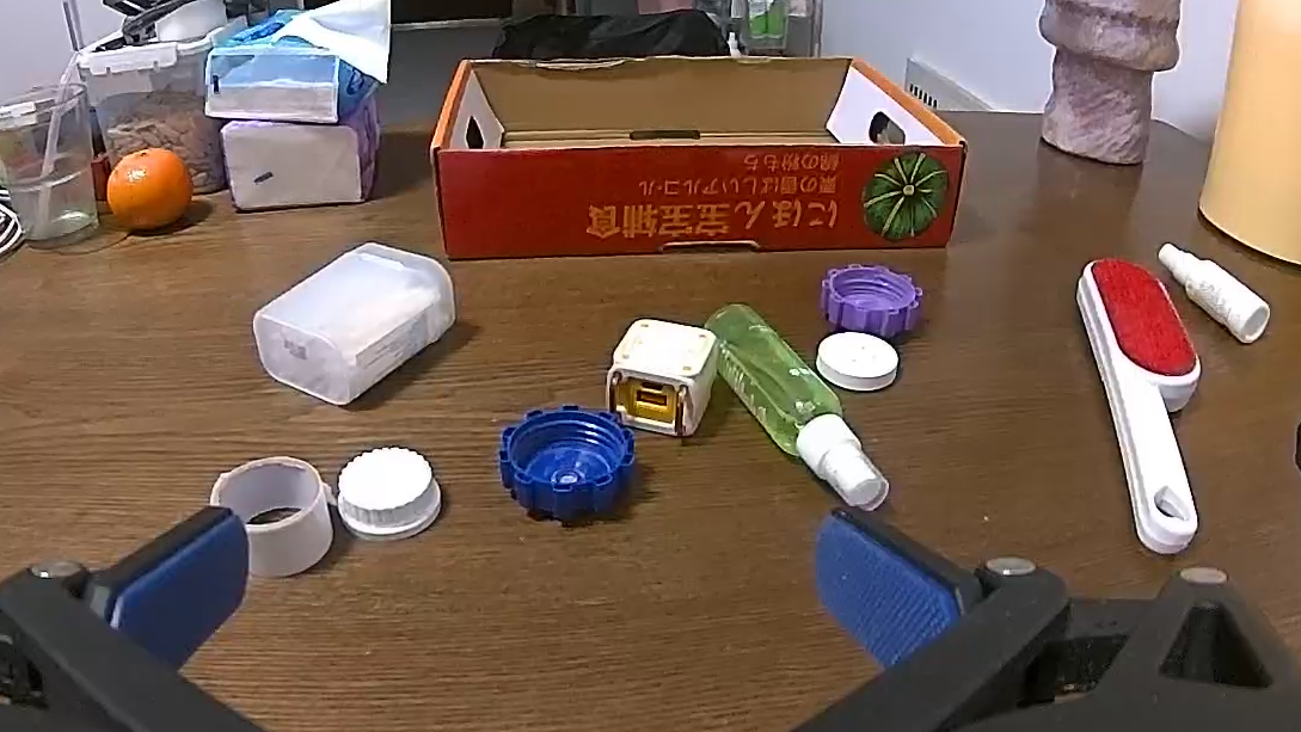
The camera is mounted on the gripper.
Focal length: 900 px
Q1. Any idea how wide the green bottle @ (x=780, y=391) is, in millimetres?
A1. 33 millimetres

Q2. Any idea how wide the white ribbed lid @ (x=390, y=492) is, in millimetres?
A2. 41 millimetres

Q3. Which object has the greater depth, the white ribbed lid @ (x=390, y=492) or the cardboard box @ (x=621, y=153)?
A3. the cardboard box

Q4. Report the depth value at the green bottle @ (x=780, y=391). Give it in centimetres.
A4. 37 centimetres

